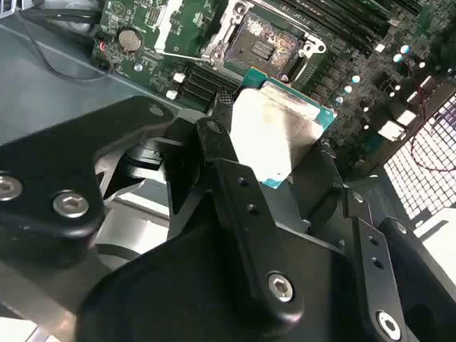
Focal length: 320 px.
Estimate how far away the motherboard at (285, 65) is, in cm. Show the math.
Real span ≈ 33.3 cm
Edge pixels: (99, 65), (449, 65)
Span in the image = 449 - 99 = 350 px
Depth = focal length · real span / span in the image = 320 · 33.3 / 350 = 30.4 cm
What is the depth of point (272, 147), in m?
0.144
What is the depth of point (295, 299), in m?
0.062
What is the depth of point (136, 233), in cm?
38.5
